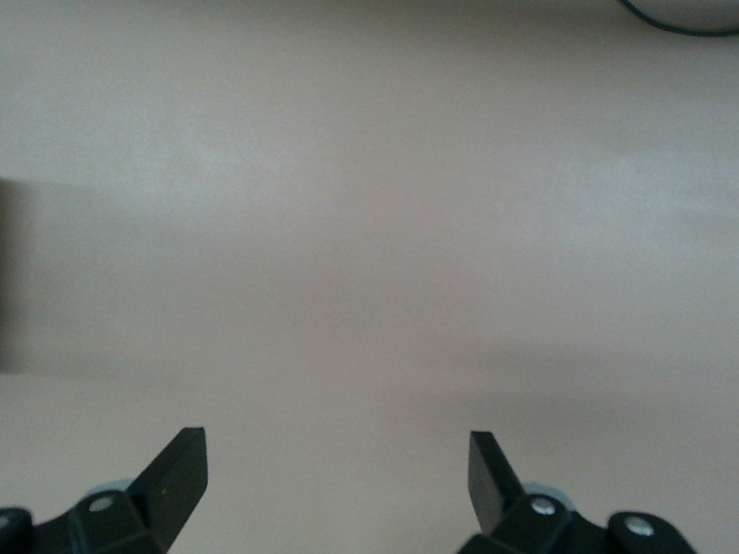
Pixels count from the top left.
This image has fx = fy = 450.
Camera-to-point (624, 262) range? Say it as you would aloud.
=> fifty-seven centimetres
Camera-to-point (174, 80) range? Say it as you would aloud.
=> fifty-six centimetres
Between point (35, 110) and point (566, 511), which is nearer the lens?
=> point (566, 511)
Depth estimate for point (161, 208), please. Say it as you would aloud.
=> fifty-eight centimetres
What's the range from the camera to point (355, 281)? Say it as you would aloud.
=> fifty-eight centimetres
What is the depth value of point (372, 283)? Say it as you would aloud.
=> fifty-eight centimetres
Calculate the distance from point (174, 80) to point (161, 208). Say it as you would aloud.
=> sixteen centimetres
